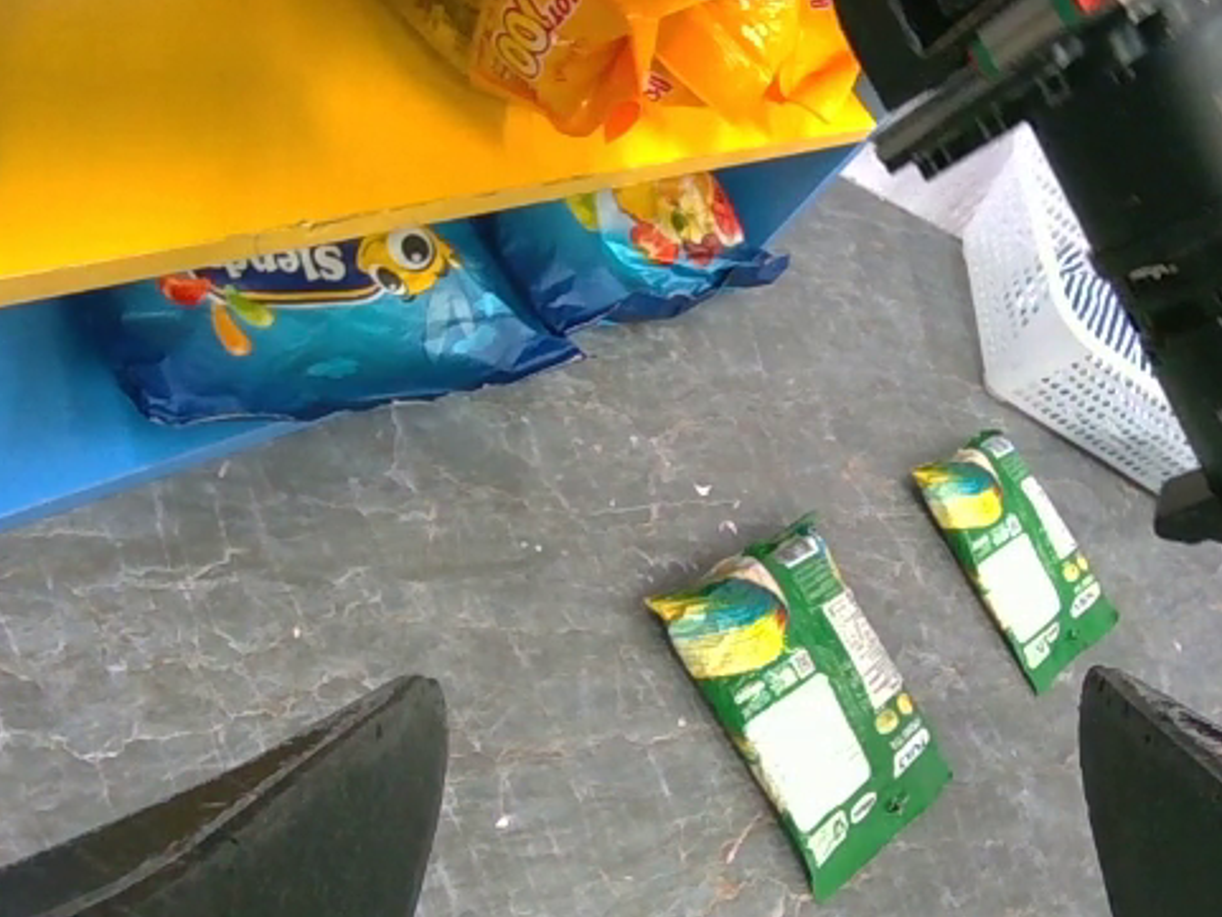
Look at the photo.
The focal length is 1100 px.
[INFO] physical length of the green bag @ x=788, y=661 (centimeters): 16
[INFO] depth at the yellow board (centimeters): 31
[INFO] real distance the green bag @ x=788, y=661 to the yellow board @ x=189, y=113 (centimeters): 33
